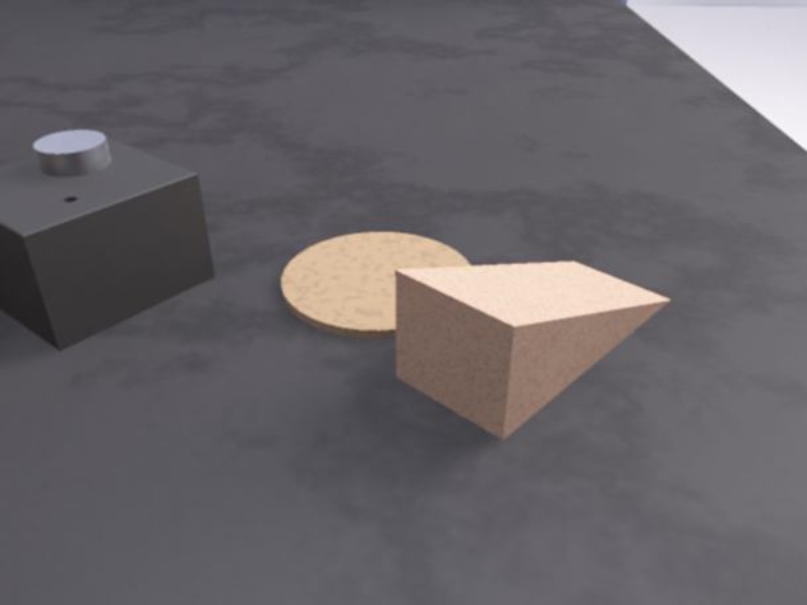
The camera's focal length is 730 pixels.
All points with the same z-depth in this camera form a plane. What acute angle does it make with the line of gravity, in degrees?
32
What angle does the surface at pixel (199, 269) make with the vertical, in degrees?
0
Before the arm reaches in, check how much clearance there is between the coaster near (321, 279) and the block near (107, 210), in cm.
3.2
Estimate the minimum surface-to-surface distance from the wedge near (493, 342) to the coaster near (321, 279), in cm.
1.0
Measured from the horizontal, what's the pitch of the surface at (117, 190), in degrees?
0
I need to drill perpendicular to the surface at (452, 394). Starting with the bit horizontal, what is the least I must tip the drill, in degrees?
0
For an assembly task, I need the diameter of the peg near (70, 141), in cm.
2.8
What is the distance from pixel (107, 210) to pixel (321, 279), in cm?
9.1
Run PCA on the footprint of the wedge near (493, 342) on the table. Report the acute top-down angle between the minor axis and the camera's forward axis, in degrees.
46
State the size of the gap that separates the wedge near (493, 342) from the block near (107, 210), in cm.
11.2
